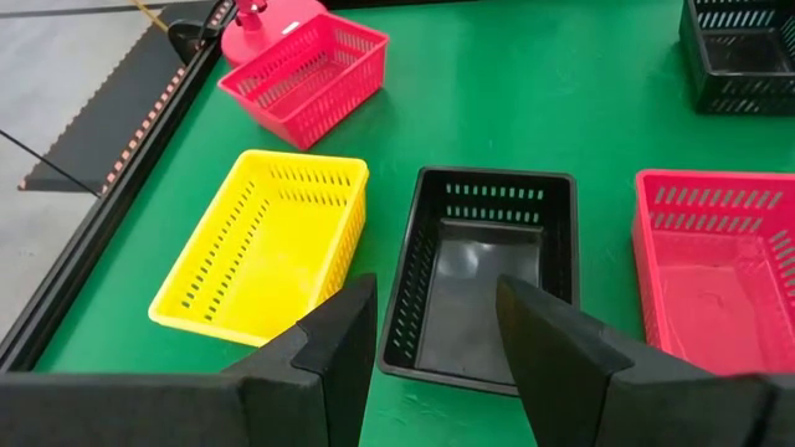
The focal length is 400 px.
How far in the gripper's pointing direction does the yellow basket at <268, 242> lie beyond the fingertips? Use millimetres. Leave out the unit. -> 224
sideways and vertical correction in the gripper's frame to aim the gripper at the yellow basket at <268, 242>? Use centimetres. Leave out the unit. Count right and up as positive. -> (-12.5, -7.6)
